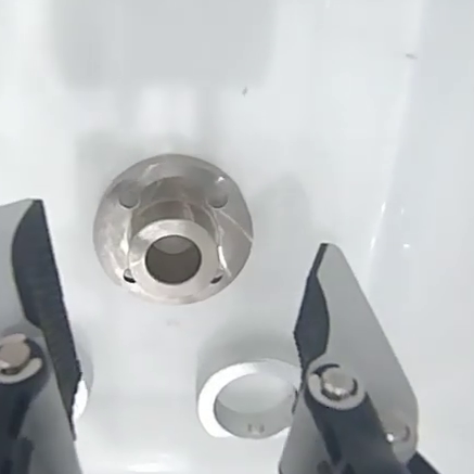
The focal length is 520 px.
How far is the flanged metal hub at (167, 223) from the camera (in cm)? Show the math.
True size ≈ 5.4 cm
Endpoints: (115, 178), (232, 280)
Size in the image = √((232 - 115)² + (280 - 178)²) = 155 px
Distance = focal length × true size / size in the image = 520 × 5.4 / 155 = 18.1 cm
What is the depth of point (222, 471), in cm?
25.3
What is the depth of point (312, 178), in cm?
18.3
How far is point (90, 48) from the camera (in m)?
0.164
